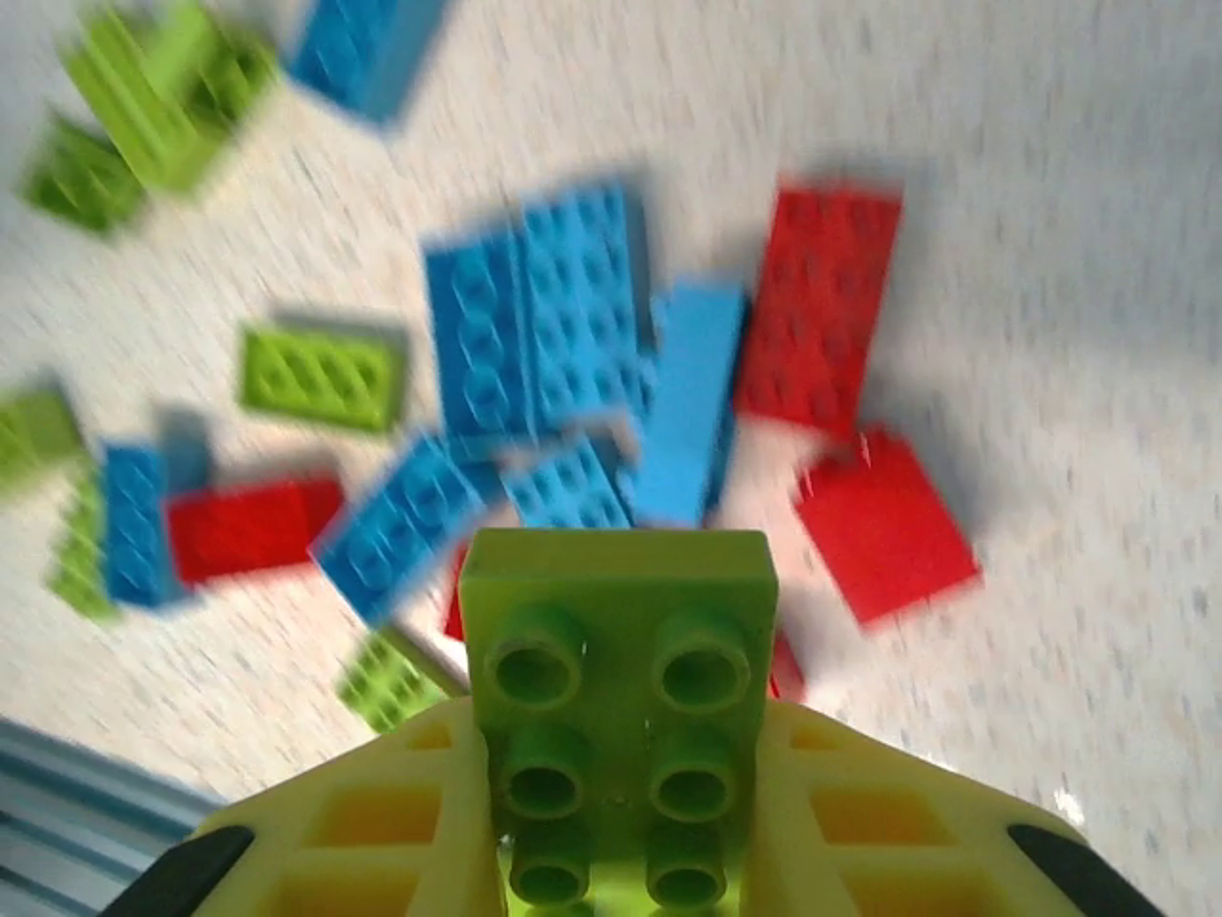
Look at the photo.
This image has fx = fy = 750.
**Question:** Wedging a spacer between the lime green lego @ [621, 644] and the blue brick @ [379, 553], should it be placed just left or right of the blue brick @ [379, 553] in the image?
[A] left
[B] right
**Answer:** B

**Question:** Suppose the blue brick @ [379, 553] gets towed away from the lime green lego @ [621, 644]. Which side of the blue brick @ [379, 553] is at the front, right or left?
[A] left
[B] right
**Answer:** A

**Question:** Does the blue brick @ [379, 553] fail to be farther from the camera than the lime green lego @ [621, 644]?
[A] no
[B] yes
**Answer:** A

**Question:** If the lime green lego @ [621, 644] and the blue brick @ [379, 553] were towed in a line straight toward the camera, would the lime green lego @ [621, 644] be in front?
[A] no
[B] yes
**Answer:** B

